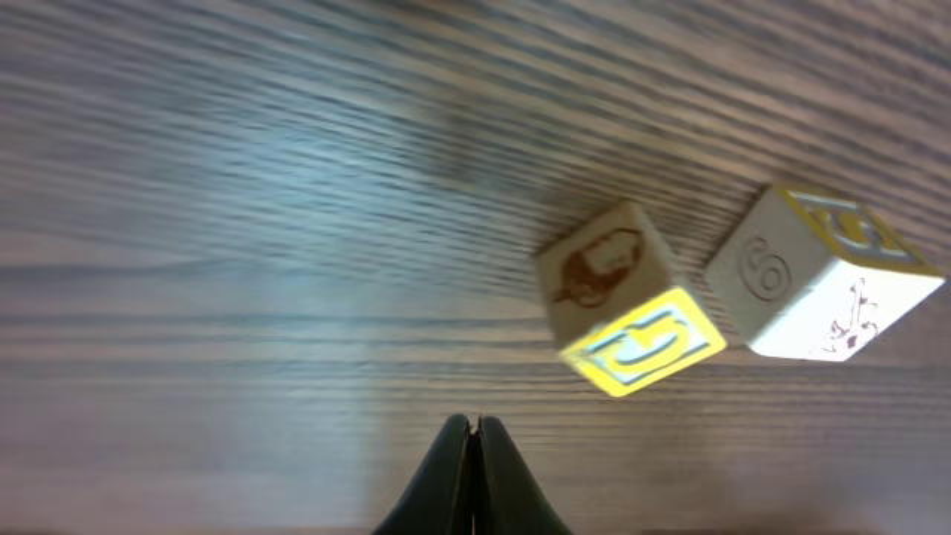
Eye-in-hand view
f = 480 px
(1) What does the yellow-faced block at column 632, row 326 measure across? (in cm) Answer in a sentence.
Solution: Edge to edge, the yellow-faced block at column 632, row 326 spans 3.0cm.
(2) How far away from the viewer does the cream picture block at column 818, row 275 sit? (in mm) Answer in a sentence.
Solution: From where the picture was taken, the cream picture block at column 818, row 275 is about 102mm away.
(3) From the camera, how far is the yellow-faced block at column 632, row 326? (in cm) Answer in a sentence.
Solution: The yellow-faced block at column 632, row 326 is at a depth of 10.3cm.
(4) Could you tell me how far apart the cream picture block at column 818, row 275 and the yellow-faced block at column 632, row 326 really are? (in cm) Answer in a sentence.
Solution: From the cream picture block at column 818, row 275 to the yellow-faced block at column 632, row 326 it is 4.1cm.
